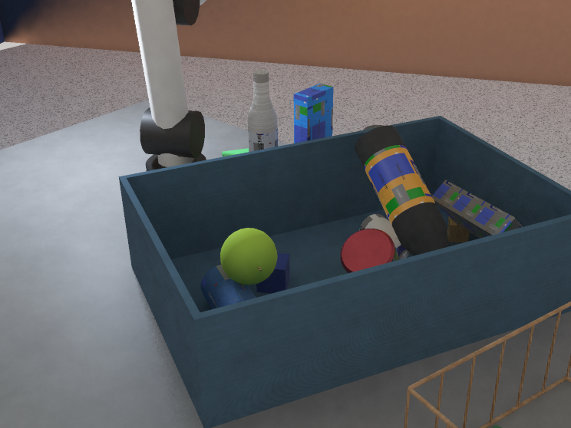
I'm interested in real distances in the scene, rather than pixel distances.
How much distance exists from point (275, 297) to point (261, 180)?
41.7 centimetres

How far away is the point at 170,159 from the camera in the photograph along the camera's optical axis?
4.747 feet

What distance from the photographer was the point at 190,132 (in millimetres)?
1406

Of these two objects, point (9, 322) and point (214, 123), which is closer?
point (9, 322)

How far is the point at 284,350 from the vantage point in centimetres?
87.0

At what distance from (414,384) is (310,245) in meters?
0.53

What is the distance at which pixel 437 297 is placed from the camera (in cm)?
94.0

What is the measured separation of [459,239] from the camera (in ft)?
4.08

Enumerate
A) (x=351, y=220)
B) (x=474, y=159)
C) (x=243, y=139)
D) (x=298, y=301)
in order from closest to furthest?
(x=298, y=301) → (x=474, y=159) → (x=351, y=220) → (x=243, y=139)

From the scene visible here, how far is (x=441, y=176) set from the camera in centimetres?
134.0

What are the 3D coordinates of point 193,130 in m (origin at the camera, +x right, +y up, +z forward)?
(-0.184, 0.167, 1.423)

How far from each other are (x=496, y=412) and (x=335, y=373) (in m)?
0.21

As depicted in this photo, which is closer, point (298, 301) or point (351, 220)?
point (298, 301)

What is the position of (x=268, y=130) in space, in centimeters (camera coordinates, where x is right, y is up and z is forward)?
(-3.2, 16.5, 139.6)

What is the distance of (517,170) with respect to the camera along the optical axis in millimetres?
1137

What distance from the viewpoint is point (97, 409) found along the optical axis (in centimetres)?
90.9
